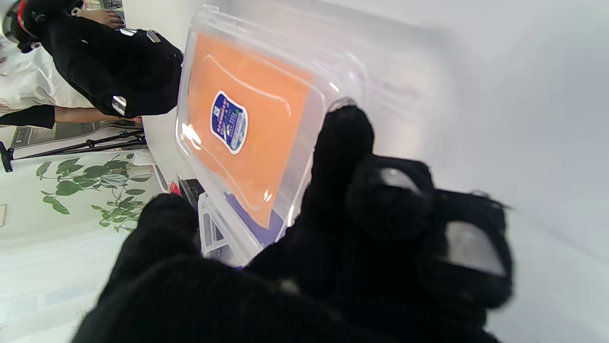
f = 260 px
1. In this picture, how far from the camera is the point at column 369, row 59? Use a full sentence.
From where the picture was taken, the point at column 369, row 59 is about 161 millimetres away.
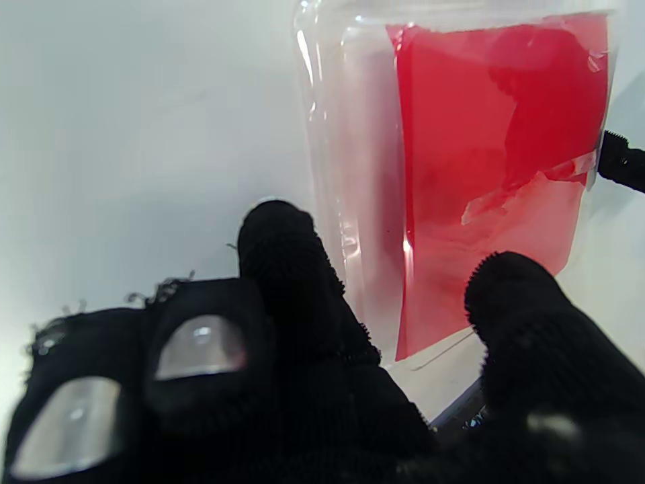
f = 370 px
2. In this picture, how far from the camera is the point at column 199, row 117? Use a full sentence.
From where the picture was taken, the point at column 199, row 117 is about 108 millimetres away.
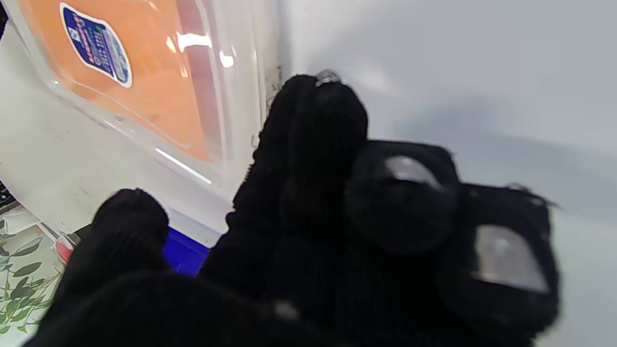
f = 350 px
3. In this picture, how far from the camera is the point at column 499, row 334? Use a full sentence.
From where the picture was taken, the point at column 499, row 334 is about 60 millimetres away.
